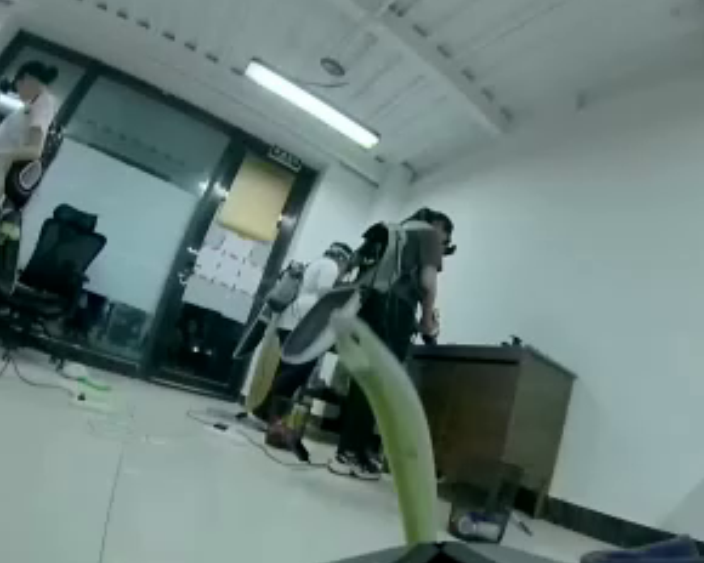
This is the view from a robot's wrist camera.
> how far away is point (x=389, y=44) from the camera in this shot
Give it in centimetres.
Approximately 271.8 cm
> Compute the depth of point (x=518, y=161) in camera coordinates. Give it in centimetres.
Approximately 260.5 cm
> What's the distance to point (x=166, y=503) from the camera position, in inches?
Approximately 29.3 in
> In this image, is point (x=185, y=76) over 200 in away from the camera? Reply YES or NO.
NO
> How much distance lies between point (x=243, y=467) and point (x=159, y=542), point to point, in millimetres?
Approximately 742 mm
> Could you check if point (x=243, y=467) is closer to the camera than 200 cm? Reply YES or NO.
YES
